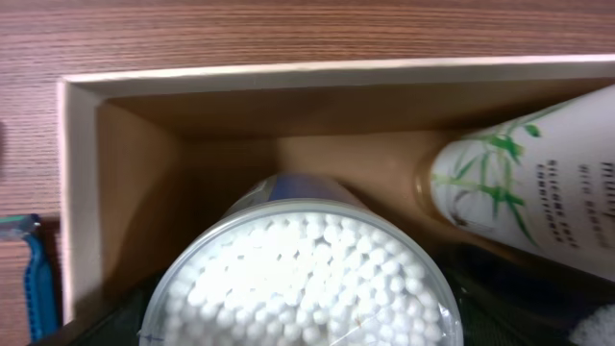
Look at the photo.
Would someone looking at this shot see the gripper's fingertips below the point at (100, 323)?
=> No.
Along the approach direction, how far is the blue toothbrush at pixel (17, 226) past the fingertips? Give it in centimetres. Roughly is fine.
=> Still 5 cm.
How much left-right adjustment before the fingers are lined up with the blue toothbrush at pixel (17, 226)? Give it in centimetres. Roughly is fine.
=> About 14 cm to the left, I think.
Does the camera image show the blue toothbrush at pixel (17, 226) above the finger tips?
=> Yes.
